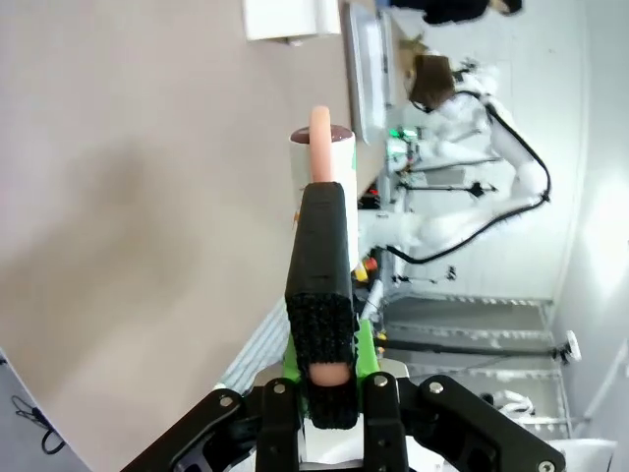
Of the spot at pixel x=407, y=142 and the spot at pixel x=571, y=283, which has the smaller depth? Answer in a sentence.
Out of the spot at pixel x=407, y=142 and the spot at pixel x=571, y=283, closest to the camera is the spot at pixel x=407, y=142.
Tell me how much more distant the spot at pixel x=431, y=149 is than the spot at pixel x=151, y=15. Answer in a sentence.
The distance from the camera to the spot at pixel x=431, y=149 minus the distance to the spot at pixel x=151, y=15 comes out to 6.5 feet.
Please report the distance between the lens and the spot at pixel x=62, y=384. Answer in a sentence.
From the lens, the spot at pixel x=62, y=384 is about 0.6 feet away.
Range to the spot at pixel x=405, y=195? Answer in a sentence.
The camera depth at the spot at pixel x=405, y=195 is 9.2 feet.
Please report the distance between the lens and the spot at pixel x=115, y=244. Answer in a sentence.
Measured from the camera, the spot at pixel x=115, y=244 is 0.8 feet away.
